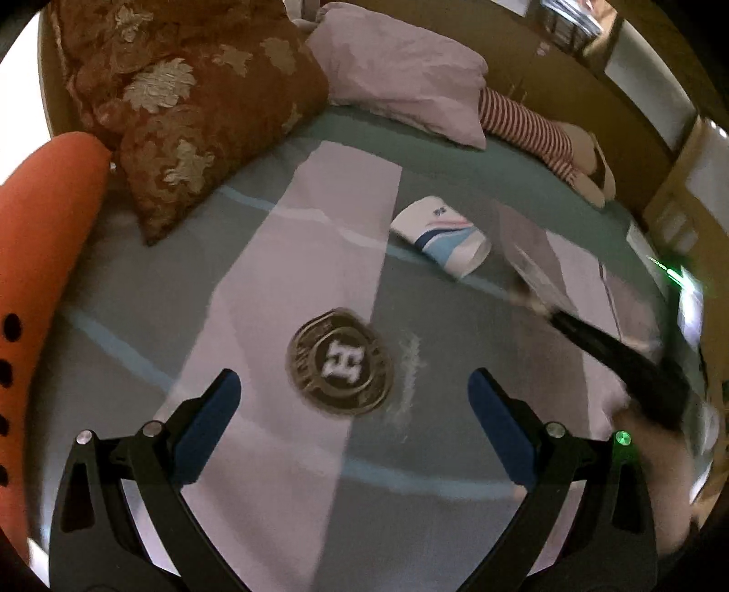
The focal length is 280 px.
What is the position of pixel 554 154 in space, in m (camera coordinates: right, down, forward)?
(0.637, -0.441, 0.634)

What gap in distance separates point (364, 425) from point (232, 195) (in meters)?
0.264

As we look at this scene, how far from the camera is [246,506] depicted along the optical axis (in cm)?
12.8

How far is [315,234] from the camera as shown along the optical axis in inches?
10.53

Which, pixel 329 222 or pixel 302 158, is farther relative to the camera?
pixel 302 158

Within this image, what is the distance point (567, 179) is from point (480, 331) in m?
0.775

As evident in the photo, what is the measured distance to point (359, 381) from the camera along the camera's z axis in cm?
19.5

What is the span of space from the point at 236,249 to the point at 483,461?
10.91 inches

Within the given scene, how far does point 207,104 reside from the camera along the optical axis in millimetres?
203

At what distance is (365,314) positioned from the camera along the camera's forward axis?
22.9cm

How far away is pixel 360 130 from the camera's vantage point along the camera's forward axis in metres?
0.446

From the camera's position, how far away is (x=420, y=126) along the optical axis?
50.8 centimetres

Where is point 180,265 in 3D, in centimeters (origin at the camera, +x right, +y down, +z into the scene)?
(-15.4, -2.5, 21.5)

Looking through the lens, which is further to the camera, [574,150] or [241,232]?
[574,150]

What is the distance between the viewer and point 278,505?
0.134 meters

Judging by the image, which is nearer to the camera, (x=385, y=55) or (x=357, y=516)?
(x=357, y=516)

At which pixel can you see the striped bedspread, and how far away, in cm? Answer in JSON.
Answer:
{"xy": [319, 219], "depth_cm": 28.0}

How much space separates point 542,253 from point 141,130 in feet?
1.726
